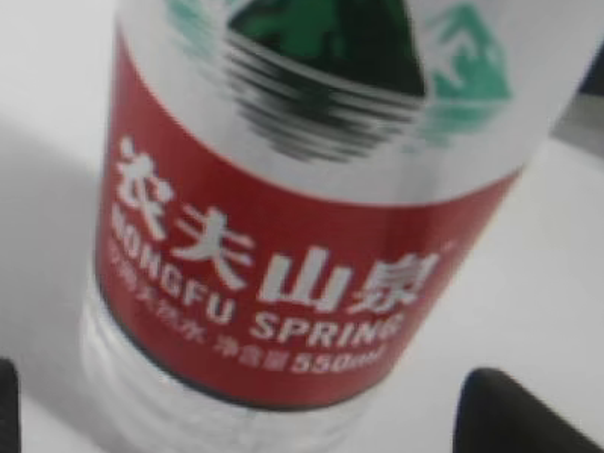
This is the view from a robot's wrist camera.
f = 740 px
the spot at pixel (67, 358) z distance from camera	15.4 cm
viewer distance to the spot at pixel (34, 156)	19.0 cm
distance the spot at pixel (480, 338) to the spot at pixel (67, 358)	9.8 cm
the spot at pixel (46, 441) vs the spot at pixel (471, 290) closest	The spot at pixel (46, 441)
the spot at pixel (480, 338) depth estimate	18.8 cm
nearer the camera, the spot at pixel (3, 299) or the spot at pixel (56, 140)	The spot at pixel (3, 299)
